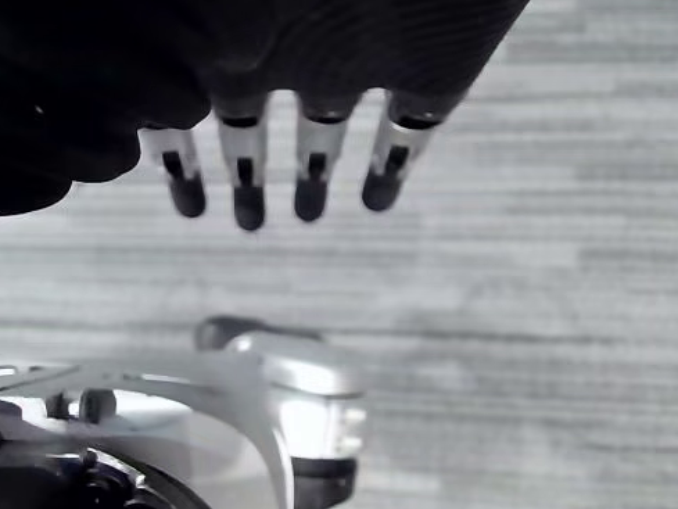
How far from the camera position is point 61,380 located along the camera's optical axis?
0.18 metres

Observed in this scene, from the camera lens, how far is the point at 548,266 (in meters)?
0.52

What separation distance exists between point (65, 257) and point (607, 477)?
0.68 metres

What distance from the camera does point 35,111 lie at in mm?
63

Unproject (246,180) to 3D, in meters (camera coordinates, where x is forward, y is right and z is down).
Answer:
(0.158, -0.036, -0.028)

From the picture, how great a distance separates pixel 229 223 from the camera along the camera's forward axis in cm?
50.3

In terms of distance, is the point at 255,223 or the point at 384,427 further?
the point at 384,427

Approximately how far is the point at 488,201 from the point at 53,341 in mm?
554

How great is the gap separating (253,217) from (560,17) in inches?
22.08

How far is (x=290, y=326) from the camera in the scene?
49.2cm

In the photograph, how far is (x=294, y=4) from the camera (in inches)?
2.71

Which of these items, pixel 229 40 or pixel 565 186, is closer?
pixel 229 40

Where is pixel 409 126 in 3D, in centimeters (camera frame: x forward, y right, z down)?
(12.3, 2.0, -3.6)

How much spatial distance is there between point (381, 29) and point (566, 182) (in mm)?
527

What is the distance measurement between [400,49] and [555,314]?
501 mm

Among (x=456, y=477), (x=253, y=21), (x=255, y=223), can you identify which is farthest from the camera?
(x=456, y=477)

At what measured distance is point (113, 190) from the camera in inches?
19.76

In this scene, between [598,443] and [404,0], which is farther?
[598,443]

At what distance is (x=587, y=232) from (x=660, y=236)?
0.273 ft

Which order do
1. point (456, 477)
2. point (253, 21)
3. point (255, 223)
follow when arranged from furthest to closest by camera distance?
point (456, 477) > point (255, 223) > point (253, 21)

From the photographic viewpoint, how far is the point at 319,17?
0.241 ft

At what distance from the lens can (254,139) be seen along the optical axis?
0.14 meters

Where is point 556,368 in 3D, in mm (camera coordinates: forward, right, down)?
(506, 246, 130)
